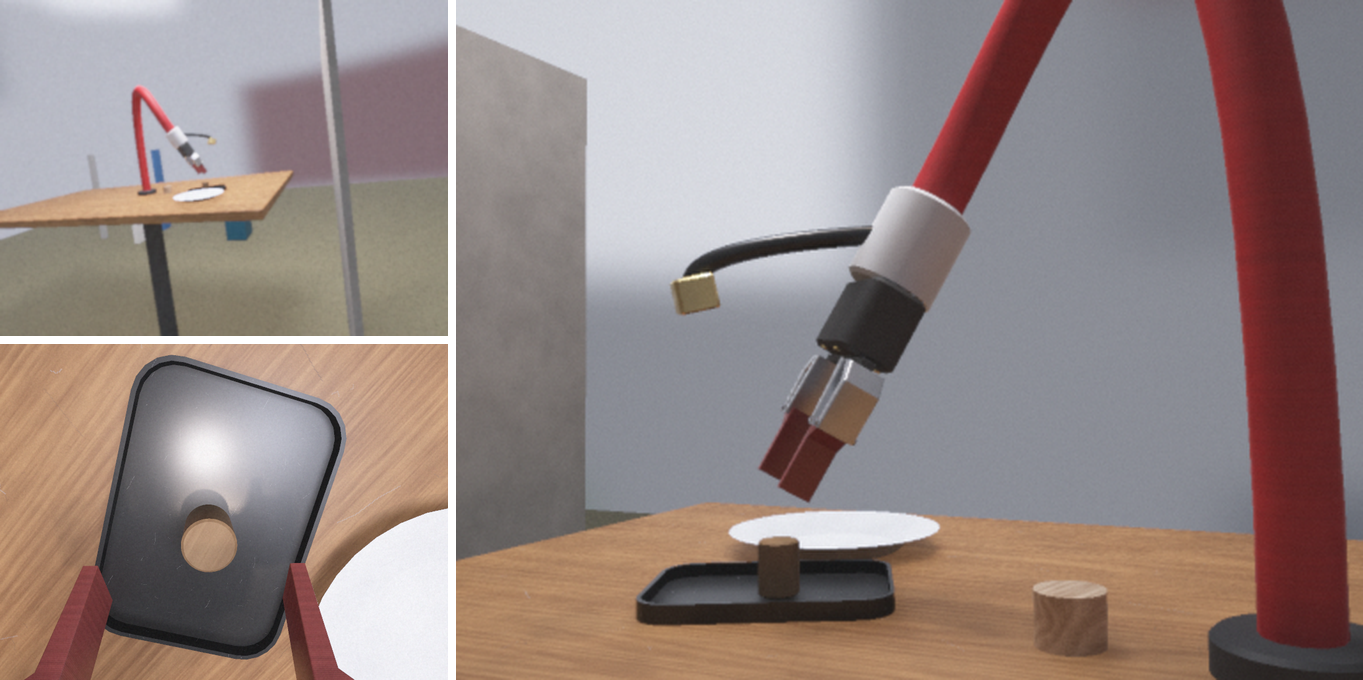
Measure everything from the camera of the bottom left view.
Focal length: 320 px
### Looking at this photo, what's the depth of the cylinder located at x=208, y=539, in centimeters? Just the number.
15.8

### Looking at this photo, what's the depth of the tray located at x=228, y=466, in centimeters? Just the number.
18.7

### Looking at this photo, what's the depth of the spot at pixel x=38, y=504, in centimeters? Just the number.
18.9

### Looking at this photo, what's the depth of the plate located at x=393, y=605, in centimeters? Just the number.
21.3

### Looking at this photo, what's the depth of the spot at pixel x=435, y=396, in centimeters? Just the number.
18.9

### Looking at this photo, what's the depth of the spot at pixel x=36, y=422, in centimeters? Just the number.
17.9

